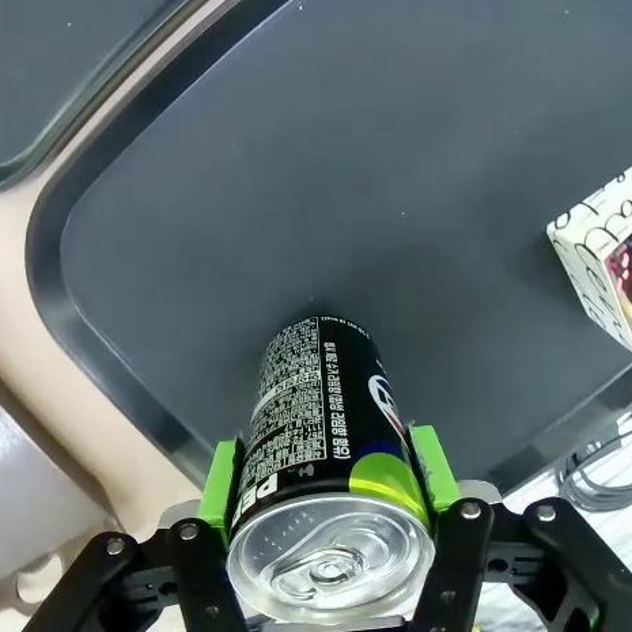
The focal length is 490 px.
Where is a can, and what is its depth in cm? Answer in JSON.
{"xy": [330, 544], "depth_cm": 10.5}
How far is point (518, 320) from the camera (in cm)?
21.2
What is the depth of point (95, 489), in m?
0.27
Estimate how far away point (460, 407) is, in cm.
23.0
